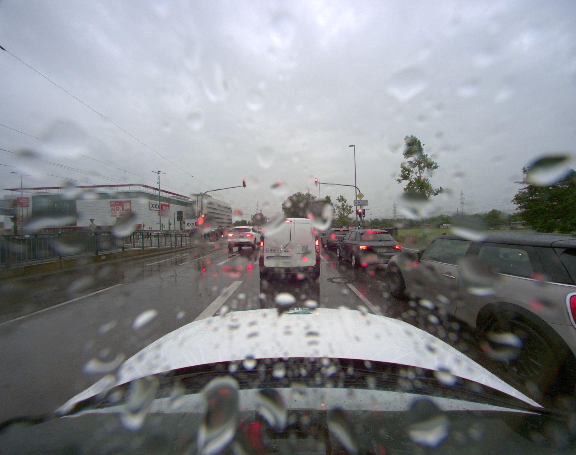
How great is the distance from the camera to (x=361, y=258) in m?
7.37

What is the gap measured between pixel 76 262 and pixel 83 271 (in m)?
0.75

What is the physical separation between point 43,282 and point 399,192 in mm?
24342

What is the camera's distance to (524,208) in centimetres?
3140

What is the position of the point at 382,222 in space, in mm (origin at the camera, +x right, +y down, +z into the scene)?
(9411, -413, 22498)

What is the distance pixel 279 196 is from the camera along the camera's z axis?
5.90m

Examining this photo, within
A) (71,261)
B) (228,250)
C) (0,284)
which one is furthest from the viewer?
(228,250)

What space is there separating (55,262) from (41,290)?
36.6 inches

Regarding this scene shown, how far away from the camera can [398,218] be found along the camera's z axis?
22.0 m

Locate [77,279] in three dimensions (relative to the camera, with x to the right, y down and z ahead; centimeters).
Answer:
(-830, 204, 834)

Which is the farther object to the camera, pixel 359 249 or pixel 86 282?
pixel 86 282

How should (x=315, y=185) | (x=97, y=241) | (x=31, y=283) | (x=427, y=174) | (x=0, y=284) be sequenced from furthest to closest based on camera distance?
(x=315, y=185) → (x=427, y=174) → (x=97, y=241) → (x=31, y=283) → (x=0, y=284)

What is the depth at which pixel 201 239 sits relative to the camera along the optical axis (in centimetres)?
2005

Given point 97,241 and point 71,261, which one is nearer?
point 71,261

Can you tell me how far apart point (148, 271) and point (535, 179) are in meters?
46.1

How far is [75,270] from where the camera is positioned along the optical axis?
774 cm

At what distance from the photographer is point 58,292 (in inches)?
302

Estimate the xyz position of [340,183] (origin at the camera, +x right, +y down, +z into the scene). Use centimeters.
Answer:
(525, -453, 2330)

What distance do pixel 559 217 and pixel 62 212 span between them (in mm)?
55027

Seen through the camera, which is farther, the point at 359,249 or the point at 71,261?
the point at 71,261

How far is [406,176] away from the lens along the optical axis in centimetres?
1668

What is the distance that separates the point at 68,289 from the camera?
8.04 meters

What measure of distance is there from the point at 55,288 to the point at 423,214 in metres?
20.6
